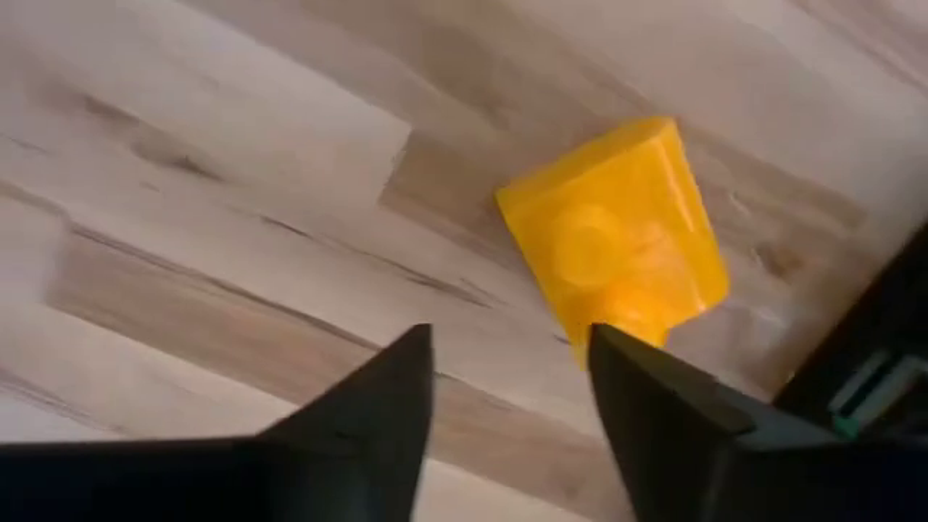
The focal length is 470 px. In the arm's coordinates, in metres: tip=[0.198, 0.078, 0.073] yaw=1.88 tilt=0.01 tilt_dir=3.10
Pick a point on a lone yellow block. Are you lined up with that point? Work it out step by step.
Lone yellow block: pixel (616, 231)
Spot straight below the gripper: (498, 235)
Error right in the image ≈ 0.035 m
Error up in the image ≈ 0.013 m
Image right, in the arm's axes = (cos(yaw), sin(yaw)) = (cos(1.88), sin(1.88)) = (-0.304, 0.953)
Image up, in the arm's axes = (-sin(yaw), cos(yaw)) = (-0.953, -0.304)
Move = error right × image right + error up × image up = 0.035 × (-0.304, 0.953) + 0.013 × (-0.953, -0.304) = (-0.023, 0.029) m
New position = tip + move = (0.198, 0.078) + (-0.023, 0.029) = (0.175, 0.107) m
Length of the move = √((-0.023)² + 0.029²) = 0.037 m
Lined up (within 0.02 m)? 0.037 ≥ 0.02, so no
